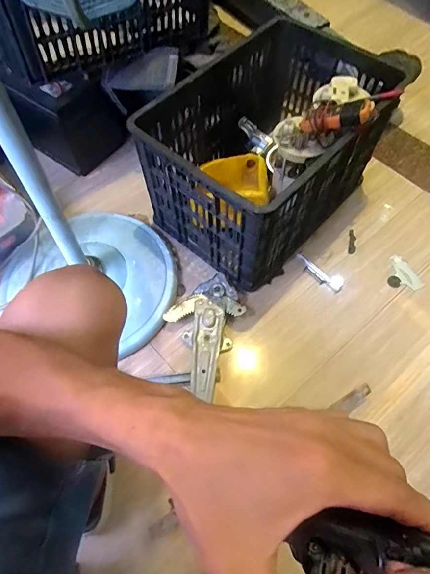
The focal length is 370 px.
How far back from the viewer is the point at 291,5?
117.8 centimetres

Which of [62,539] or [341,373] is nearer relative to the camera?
[62,539]

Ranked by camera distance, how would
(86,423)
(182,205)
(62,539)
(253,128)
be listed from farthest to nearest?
(253,128) > (182,205) > (62,539) > (86,423)

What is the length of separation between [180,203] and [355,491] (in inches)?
26.98

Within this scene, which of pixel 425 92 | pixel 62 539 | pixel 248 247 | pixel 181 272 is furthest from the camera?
pixel 425 92

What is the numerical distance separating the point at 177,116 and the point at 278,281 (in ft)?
1.363

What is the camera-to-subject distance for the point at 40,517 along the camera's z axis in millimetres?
331

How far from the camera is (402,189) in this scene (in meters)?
0.981

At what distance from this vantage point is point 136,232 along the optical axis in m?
0.878

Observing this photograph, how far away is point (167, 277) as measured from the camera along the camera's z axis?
2.697 ft

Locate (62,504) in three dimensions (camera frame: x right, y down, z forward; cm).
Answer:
(-14.9, 21.1, 34.7)

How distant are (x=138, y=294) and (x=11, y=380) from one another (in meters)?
0.574

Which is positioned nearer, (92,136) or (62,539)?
(62,539)

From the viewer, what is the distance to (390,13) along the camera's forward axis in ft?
4.405

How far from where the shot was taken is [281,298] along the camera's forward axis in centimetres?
83.2

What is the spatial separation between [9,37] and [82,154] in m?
0.317

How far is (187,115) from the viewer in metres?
0.829

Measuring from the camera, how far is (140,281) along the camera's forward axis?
2.678 feet

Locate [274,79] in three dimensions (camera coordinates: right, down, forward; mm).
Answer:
(145, -504, 945)

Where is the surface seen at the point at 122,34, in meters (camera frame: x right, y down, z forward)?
(-0.198, -0.535, 0.826)

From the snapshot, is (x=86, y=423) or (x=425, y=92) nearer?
(x=86, y=423)

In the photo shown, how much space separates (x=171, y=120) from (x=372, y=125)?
16.22 inches

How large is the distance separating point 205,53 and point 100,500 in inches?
38.49
